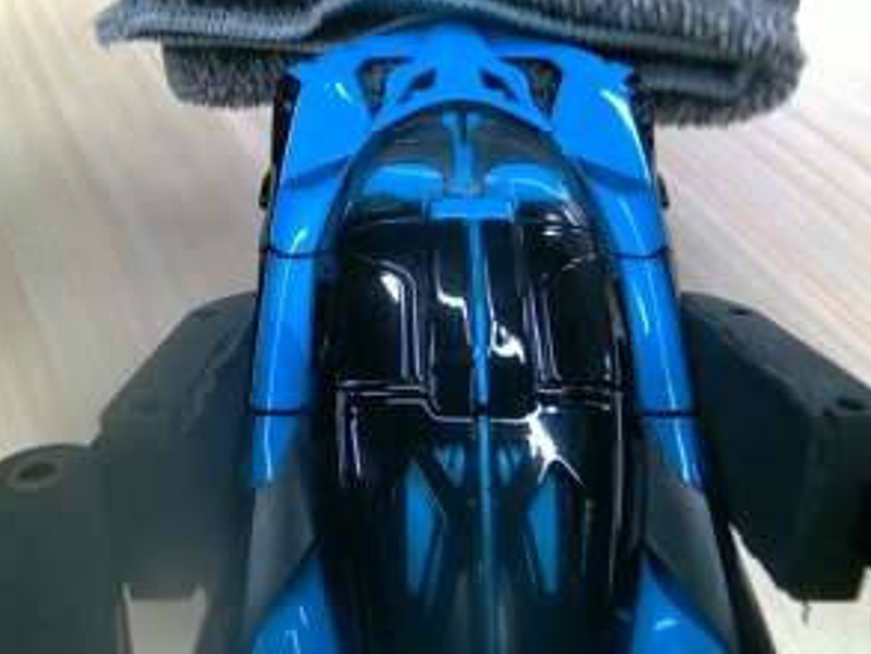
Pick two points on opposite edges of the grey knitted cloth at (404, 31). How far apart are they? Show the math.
True span ≈ 14.5 cm
Endpoints: (99, 31), (795, 31)
Span in the image = 795 - 99 = 696 px
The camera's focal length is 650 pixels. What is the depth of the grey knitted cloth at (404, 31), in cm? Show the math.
Depth = focal length * true span / span in the image = 650 * 14.5 / 696 = 13.5 cm
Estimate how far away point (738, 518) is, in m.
0.076
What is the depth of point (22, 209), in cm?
24.6
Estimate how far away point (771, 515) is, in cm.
7.1
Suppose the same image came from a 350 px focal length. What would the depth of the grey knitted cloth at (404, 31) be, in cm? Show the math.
Depth = focal length * true span / span in the image = 350 * 14.5 / 696 = 7.3 cm
